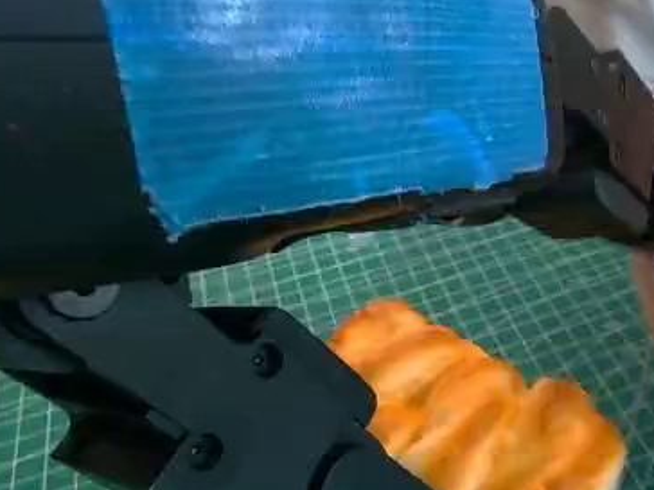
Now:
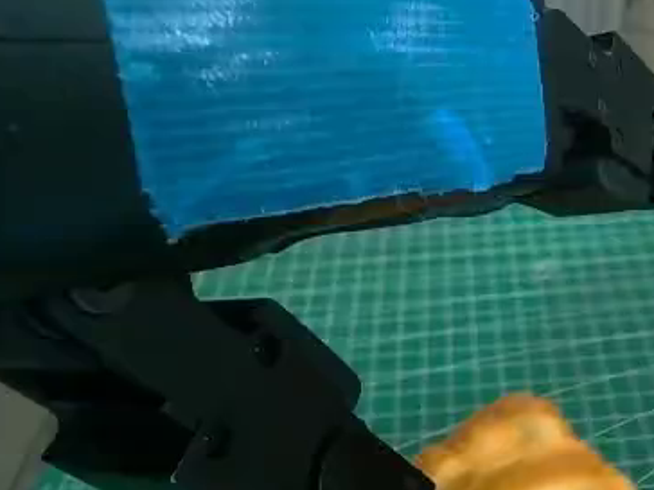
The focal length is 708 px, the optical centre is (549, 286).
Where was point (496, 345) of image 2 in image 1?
[329, 313]
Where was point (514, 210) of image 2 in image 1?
hidden
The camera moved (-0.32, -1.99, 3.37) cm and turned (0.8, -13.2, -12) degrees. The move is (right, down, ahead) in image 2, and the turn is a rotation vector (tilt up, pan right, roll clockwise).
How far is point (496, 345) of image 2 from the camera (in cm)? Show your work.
Match in image 1: (329, 313)
Lens distortion: small
With the camera's turn undone = (329, 313) rotated by (-0.8, 13.2, 12) degrees = (496, 294)
Shift in y = 294 - 345 = -51 px
Pixels from centre = 294 - 286 = 8 px
Depth = (focal length * move down - pixels from centre * move ahead) / shift = (708 * (-1.99) - 8 * 3.37) / (-51) = (-1408.92 - 26.96) / (-51) = -1435.88 / (-51) = 28.2 cm
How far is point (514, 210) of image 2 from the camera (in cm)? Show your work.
Match in image 1: hidden, so can't triangulate
Estimated depth: about 34.3 cm
